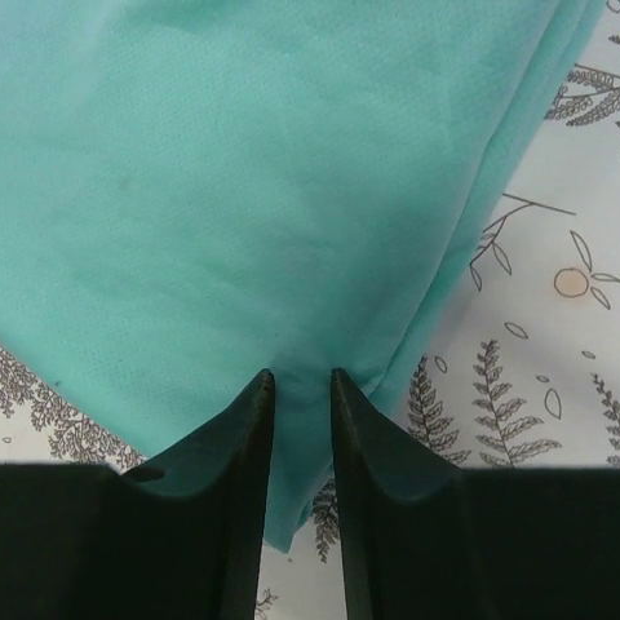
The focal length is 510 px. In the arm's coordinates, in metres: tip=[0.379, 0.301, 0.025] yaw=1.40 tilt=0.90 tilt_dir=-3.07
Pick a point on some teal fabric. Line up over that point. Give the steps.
Teal fabric: at (178, 196)
Spot straight below the gripper: (303, 380)
Gap right in the picture ≈ -0.039 m
Gap up in the picture ≈ 0.056 m
Picture right, in the arm's axes = (cos(yaw), sin(yaw)) = (cos(1.40), sin(1.40)) = (0.170, 0.985)
Picture up, in the arm's axes = (-sin(yaw), cos(yaw)) = (-0.985, 0.170)
Move = gap right × picture right + gap up × picture up = -0.039 × (0.170, 0.985) + 0.056 × (-0.985, 0.170) = (-0.062, -0.029) m
Target = tip + move = (0.379, 0.301) + (-0.062, -0.029) = (0.317, 0.272) m
Distance to move = √((-0.062)² + (-0.029)²) = 0.068 m
Already lined up (within 0.02 m)? 0.068 ≥ 0.02, so no
